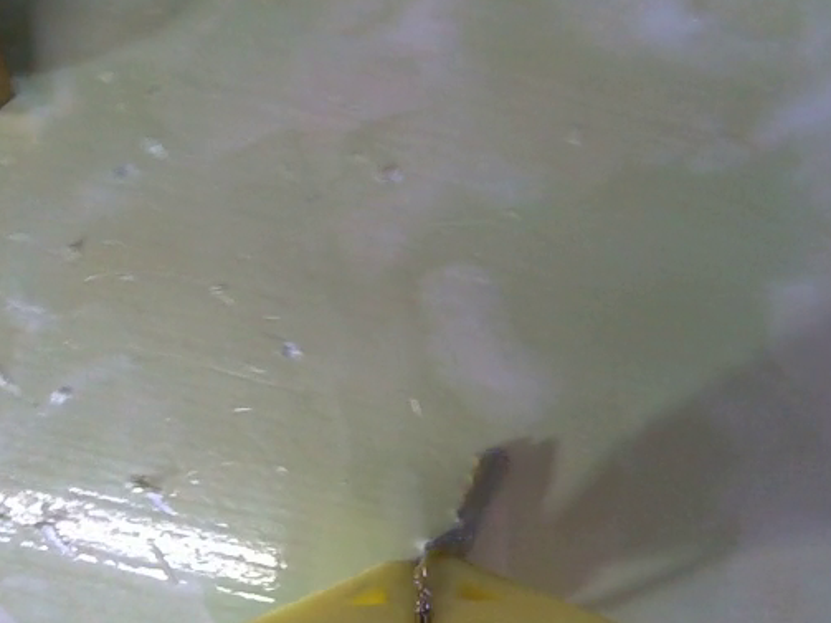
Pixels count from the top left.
**Question:** How far is the key at (470, 508) beyond where the jaws currently end, along the gripper axis in cm? A rough figure will do.
**Answer:** about 1 cm

